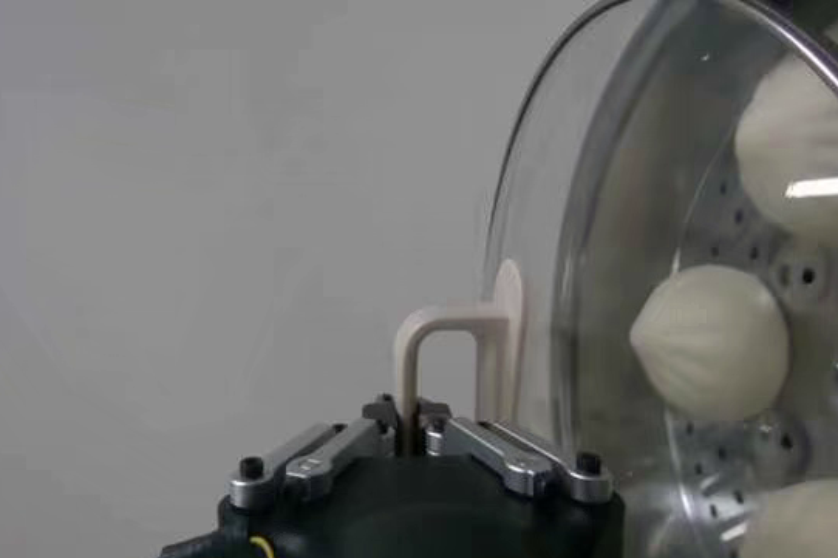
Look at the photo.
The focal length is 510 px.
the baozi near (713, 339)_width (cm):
6.6
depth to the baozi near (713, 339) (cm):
22.9
